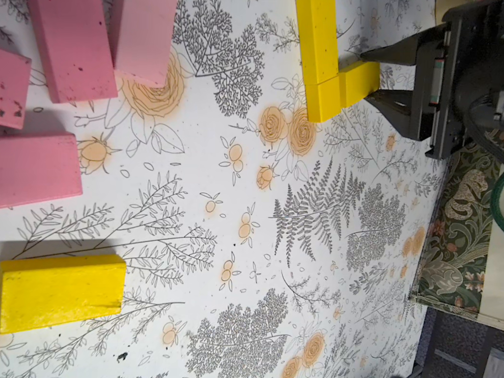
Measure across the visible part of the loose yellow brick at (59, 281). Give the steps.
Actual size ≈ 3.3 cm
Edge pixels: (58, 257), (63, 324)
Size in the image = √((63 − 58)² + (324 − 257)²) = 67 px
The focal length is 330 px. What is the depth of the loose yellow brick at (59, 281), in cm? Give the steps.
Distance from the camera = focal length × actual size ÷ size in the image = 330 × 3.3 ÷ 67 = 16.3 cm
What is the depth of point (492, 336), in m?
0.619
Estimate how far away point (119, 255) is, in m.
0.200
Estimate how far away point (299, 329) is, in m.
0.350
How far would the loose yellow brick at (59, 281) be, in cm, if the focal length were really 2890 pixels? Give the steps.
Distance from the camera = focal length × actual size ÷ size in the image = 2890 × 3.3 ÷ 67 = 142.3 cm
